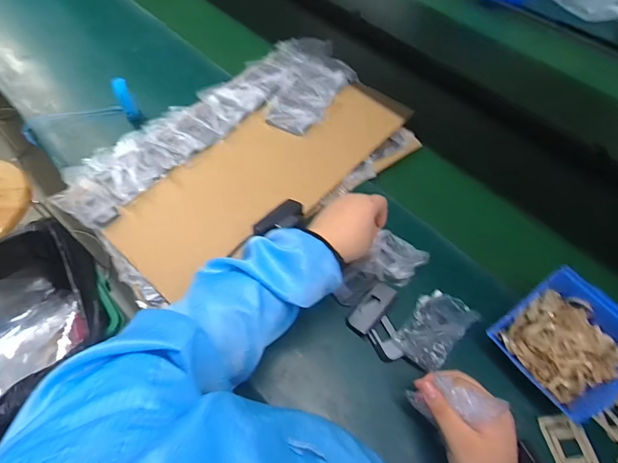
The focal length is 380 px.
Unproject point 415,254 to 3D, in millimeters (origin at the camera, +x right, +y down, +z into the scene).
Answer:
(142, 31, 522)

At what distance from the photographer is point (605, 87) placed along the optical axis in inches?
33.96

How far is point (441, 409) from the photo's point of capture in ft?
1.24

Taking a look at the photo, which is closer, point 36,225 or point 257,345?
point 257,345

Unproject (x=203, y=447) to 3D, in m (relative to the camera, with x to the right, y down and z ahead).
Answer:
(-0.062, 0.126, 0.218)

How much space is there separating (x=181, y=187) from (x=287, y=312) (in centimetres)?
30.1

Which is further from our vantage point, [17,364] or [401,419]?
[17,364]

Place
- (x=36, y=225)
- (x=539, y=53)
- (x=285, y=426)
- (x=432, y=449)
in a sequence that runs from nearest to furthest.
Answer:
(x=285, y=426) < (x=432, y=449) < (x=36, y=225) < (x=539, y=53)

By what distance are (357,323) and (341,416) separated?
0.11 m

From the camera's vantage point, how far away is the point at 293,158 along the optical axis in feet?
2.04

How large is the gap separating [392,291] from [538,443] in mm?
222

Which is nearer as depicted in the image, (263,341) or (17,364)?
(263,341)

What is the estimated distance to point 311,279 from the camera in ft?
1.34

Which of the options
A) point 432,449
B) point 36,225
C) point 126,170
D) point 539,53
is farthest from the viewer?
point 539,53

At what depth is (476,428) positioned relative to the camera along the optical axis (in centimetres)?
36.8

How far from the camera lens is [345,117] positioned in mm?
651

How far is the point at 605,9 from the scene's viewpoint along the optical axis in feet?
3.02

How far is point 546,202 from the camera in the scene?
735mm

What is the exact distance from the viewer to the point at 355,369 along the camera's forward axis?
47.5 centimetres

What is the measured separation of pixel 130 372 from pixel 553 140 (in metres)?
0.72

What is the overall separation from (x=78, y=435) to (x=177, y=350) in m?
0.11

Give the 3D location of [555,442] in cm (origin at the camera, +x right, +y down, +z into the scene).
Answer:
(27.2, 23.4, 43.7)

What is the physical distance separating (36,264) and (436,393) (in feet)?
2.76
